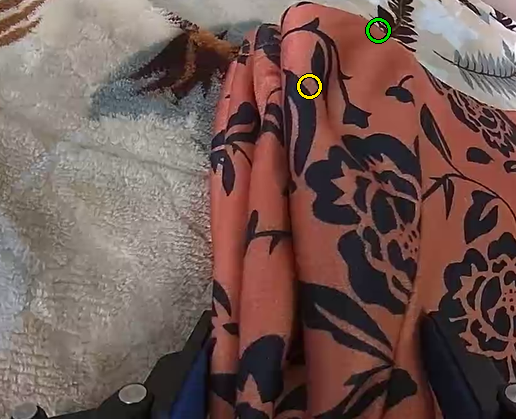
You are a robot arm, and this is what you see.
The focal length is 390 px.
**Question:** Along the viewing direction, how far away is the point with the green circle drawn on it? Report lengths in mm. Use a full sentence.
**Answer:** In this image, the depth of the point with the green circle drawn on it is roughly 154 mm.

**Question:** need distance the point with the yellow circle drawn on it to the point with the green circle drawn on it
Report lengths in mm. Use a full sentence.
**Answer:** As the crow flies, the point with the yellow circle drawn on it to the point with the green circle drawn on it is 65 mm.

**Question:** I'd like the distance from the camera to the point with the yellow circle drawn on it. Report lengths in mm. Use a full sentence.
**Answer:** The camera depth at the point with the yellow circle drawn on it is 119 mm.

